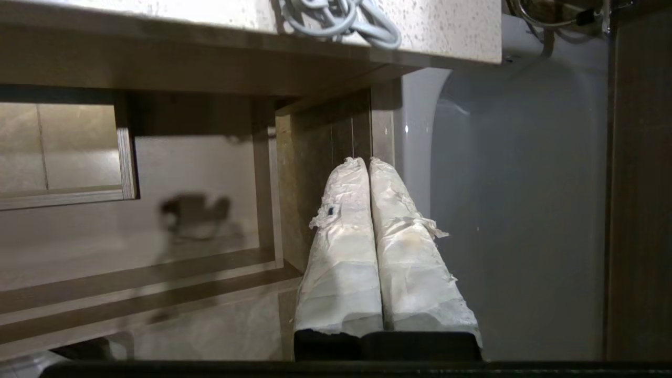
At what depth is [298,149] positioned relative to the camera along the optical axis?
0.850 meters

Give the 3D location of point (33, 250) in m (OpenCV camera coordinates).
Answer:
(-0.561, 0.113, 0.619)

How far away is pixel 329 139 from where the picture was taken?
0.728 meters

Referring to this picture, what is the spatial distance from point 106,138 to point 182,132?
0.988 feet

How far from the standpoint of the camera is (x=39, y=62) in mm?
357

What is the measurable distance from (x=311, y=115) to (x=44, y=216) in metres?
0.554

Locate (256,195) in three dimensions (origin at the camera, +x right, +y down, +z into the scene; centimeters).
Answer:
(-19.2, 1.3, 80.7)

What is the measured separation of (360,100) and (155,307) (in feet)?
1.661

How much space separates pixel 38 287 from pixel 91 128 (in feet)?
1.394

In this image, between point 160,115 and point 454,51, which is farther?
point 160,115

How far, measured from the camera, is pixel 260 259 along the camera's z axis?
74.5cm

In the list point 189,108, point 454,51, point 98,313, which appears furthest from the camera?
point 189,108

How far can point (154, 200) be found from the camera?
0.713 m

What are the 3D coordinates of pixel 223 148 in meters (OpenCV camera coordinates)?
(-0.261, -0.093, 0.778)

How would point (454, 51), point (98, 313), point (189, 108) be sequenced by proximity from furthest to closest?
point (189, 108) > point (98, 313) > point (454, 51)

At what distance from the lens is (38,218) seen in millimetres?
620

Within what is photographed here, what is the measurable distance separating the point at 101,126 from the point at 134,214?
335 mm

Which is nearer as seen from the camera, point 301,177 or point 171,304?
point 171,304

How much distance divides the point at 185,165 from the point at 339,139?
34.3 centimetres

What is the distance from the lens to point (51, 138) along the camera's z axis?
2.695 feet

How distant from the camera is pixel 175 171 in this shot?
2.399 ft

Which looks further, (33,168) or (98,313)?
(33,168)

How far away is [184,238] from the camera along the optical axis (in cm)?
74.6
